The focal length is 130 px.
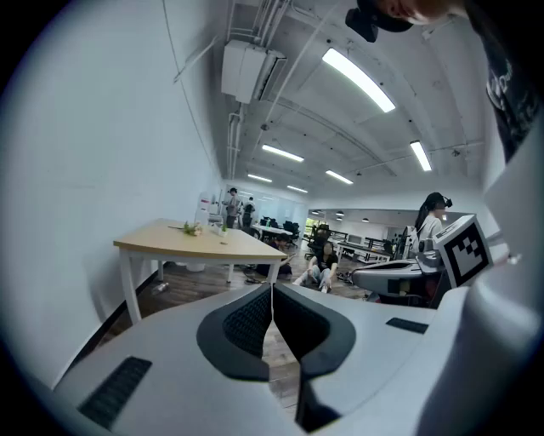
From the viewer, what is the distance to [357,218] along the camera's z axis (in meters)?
4.85

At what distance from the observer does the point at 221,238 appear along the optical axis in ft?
3.20

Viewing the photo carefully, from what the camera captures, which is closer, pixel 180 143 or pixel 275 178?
pixel 180 143

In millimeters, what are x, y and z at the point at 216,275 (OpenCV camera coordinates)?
(-831, 852, 1794)

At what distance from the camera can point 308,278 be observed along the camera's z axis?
207.6cm

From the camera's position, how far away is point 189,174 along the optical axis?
1975 millimetres

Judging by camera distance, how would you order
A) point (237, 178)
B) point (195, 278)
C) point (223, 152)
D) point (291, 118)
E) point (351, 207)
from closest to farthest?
point (195, 278)
point (291, 118)
point (223, 152)
point (351, 207)
point (237, 178)

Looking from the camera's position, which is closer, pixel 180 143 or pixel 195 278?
pixel 180 143

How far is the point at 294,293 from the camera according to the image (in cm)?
8.5

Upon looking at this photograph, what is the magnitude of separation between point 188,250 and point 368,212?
605.9cm

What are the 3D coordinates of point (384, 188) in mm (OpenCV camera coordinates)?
(4318, -1186, 3856)

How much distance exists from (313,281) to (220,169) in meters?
5.25

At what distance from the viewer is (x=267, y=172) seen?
5641mm

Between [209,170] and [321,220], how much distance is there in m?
4.73

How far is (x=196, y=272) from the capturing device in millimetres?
1689

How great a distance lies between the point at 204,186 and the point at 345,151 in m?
4.48

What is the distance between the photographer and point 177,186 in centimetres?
157.1

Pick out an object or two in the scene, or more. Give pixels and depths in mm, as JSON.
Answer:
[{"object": "table", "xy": [184, 242], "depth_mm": 663}]
